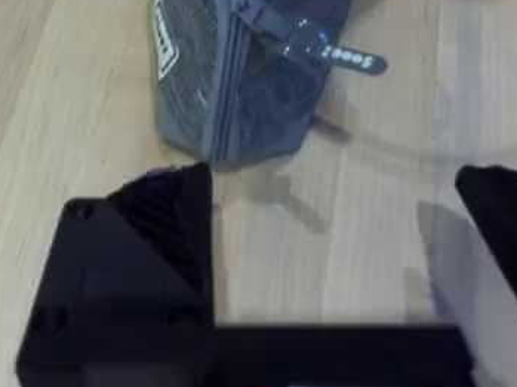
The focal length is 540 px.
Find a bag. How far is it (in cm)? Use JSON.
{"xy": [248, 40], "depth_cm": 21.7}
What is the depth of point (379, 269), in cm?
25.3
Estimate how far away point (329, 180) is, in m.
0.272
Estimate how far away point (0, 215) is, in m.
0.282
